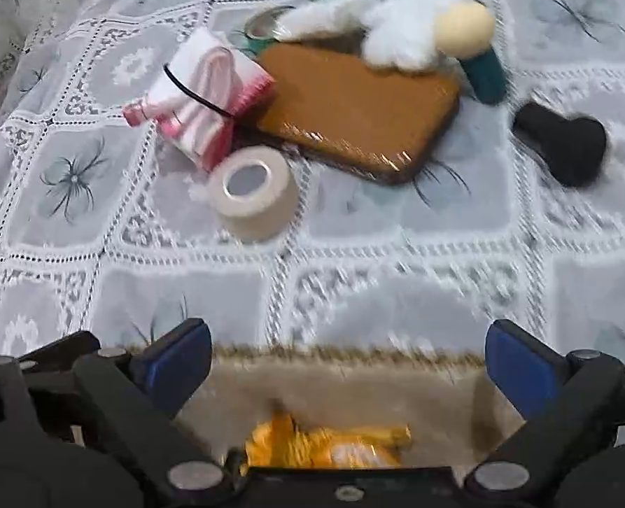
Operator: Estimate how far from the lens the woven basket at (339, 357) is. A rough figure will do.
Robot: About 22 centimeters
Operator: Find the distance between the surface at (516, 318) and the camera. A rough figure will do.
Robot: About 21 centimeters
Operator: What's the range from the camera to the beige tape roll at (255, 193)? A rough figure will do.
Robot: About 27 centimeters
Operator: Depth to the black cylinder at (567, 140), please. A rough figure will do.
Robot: About 23 centimeters
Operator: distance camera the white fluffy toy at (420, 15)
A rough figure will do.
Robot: About 29 centimeters
